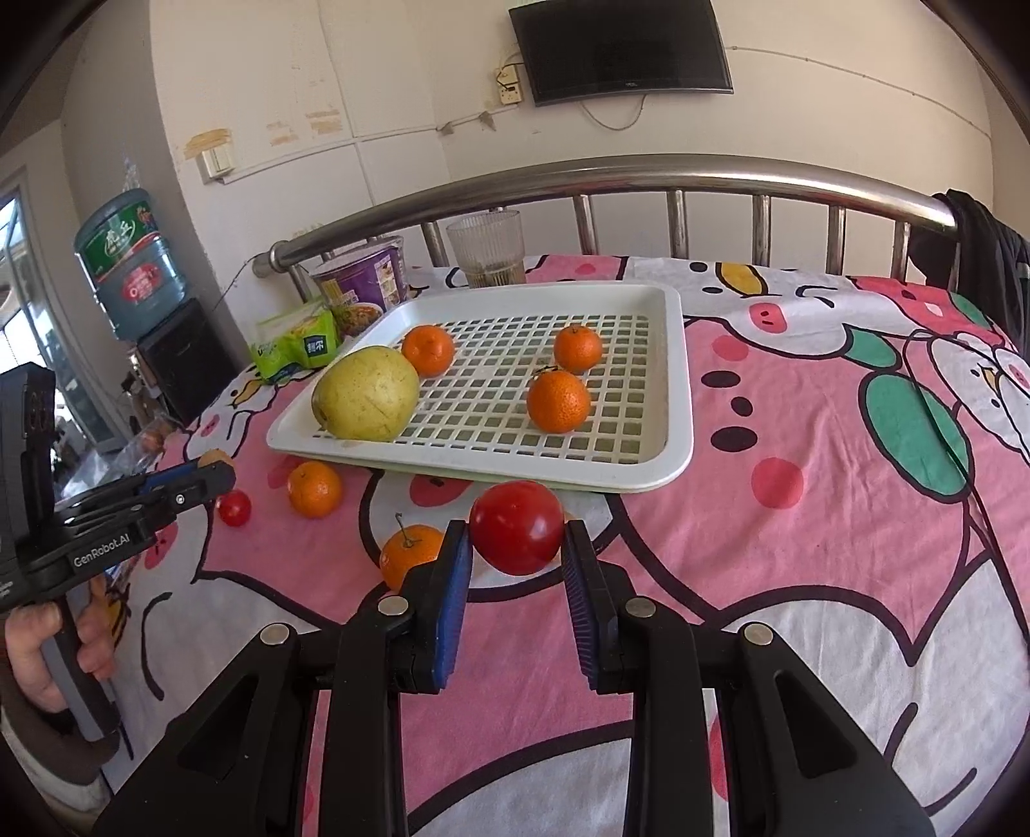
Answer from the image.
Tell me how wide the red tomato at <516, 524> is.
For the red tomato at <516, 524>, the width is 2.8 centimetres.

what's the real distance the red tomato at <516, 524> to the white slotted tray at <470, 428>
The white slotted tray at <470, 428> lies at a distance from the red tomato at <516, 524> of about 16.7 centimetres.

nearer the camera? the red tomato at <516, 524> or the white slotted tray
Out of the red tomato at <516, 524> and the white slotted tray, closest to the camera is the red tomato.

